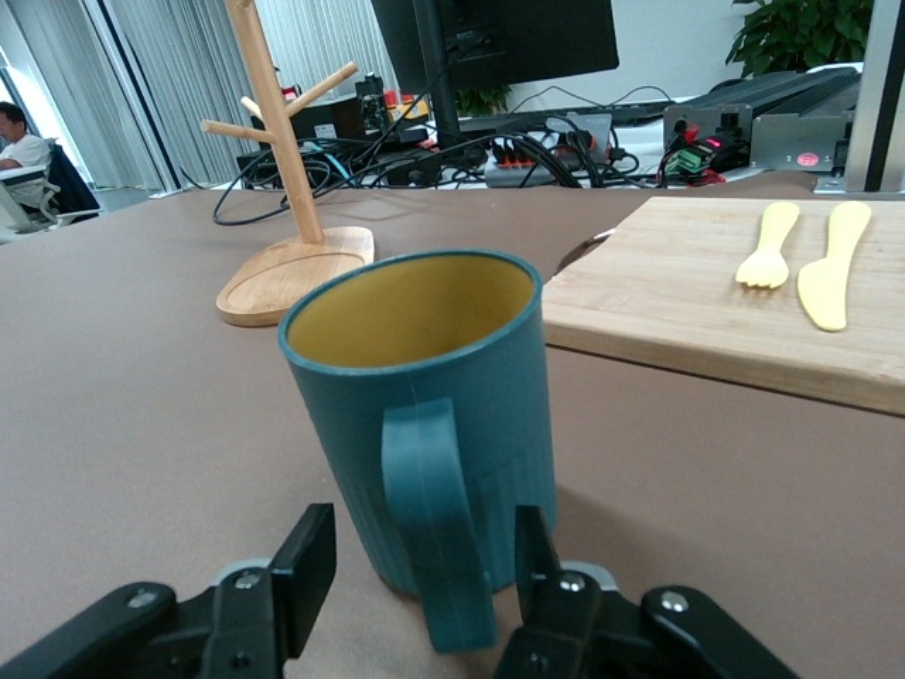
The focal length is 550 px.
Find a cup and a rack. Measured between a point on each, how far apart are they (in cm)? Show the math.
Cup: pixel (424, 410), depth ~ 13.6 cm
Rack: pixel (289, 184), depth ~ 54.1 cm
Offset in the image plane ~ 23.6 cm
Depth offset = 54.1 - 13.6 = 40.5 cm
Distance = sqrt(offset in the image plane**2 + depth offset**2) = sqrt(23.6**2 + 40.5**2) = 46.9 cm
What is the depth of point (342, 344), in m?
0.197
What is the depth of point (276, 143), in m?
0.519
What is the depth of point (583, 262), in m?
0.380
